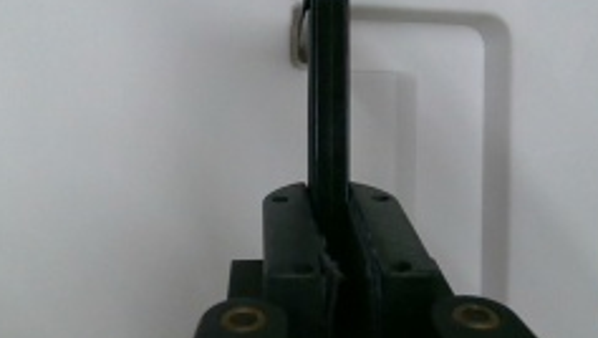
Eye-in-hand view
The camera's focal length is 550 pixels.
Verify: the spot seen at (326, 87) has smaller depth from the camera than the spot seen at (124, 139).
yep

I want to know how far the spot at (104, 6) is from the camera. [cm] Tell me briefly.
It's 11.3cm away.

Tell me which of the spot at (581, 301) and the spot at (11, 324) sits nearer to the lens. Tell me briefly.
The spot at (11, 324) is closer.

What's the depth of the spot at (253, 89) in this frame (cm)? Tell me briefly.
Estimated at 12.6cm.

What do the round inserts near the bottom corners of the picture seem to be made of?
They look like a brass-coloured metal.

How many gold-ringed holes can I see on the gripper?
There are two gold-ringed holes, one on each side.

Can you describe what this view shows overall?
A dark gripper reaches up from the bottom of the view, with a long black bar rising from between its jaws. Behind it is a plain, pale surface with a greyish outline that has a rounded corner on the right.

